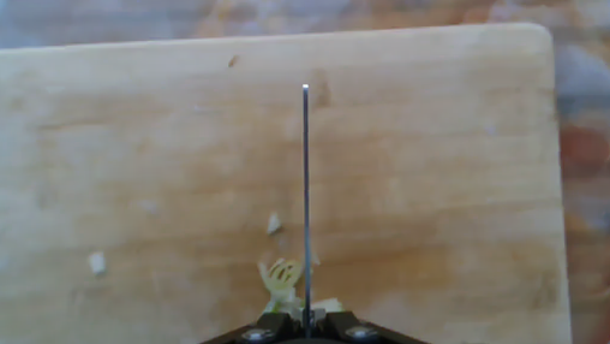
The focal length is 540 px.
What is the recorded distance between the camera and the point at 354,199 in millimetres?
288

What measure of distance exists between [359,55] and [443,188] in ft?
0.277

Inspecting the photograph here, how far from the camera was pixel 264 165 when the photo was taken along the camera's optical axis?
0.926ft

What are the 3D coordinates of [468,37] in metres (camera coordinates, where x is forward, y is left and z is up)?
(0.293, -0.089, 0.073)

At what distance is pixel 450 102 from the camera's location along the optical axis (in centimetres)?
29.3

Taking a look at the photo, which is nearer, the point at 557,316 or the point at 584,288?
the point at 557,316

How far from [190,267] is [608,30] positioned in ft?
0.912

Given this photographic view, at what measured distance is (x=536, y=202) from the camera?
0.982 ft

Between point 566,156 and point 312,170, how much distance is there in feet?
0.509

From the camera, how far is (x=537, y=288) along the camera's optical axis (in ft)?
0.984

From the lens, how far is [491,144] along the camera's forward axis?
29.6cm

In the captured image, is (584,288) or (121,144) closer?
(121,144)

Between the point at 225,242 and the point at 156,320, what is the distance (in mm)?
52

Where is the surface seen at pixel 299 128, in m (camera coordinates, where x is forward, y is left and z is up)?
(0.284, 0.003, 0.023)

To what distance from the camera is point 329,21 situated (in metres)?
0.303

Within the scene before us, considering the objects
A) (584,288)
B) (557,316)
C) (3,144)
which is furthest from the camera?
(584,288)

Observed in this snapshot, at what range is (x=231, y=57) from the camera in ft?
0.916

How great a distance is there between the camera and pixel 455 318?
0.295 m

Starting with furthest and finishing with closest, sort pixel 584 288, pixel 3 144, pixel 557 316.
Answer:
pixel 584 288, pixel 557 316, pixel 3 144

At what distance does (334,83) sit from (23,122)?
155 mm

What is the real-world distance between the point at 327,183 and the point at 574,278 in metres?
0.163

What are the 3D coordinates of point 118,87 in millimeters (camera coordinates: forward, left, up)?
(274, 93, 42)
